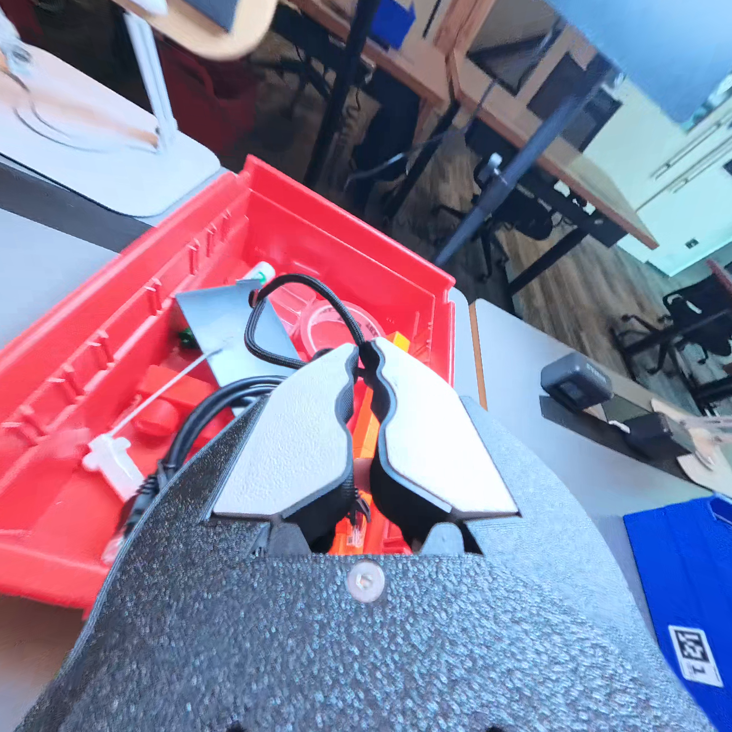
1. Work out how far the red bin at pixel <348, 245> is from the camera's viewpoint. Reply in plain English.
About 294 millimetres from the camera.
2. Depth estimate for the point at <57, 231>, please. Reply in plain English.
I'd estimate 255 millimetres.
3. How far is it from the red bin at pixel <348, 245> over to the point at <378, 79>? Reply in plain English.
Close to 1287 millimetres.
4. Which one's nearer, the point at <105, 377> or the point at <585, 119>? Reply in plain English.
The point at <105, 377> is in front.
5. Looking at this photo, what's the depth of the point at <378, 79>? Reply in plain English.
The camera is 1151 millimetres from the point at <378, 79>.
